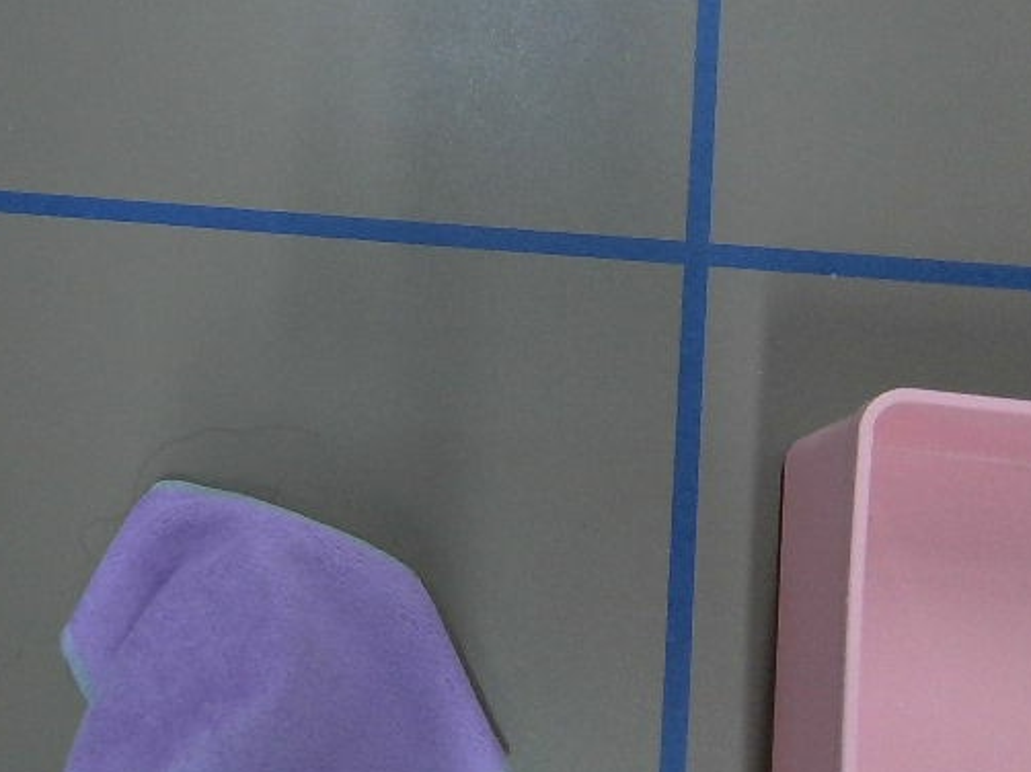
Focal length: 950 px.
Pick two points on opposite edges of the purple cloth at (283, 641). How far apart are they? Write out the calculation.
Physical size ≈ 15.5 cm
Edges: (62, 641), (448, 641)
Apparent size = 448 − 62 = 386 px
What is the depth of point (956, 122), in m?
0.404
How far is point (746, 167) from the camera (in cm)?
40.7
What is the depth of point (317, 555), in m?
0.368
